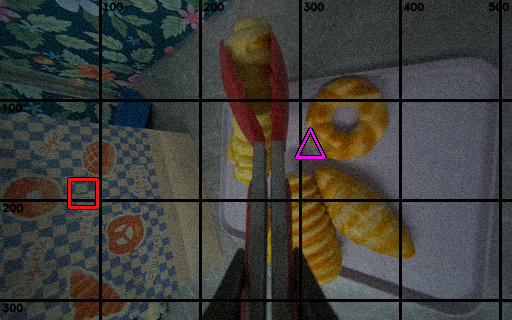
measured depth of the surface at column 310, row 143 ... 0.288 metres
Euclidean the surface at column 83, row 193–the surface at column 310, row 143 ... 0.333 metres
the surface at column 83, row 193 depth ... 0.247 metres
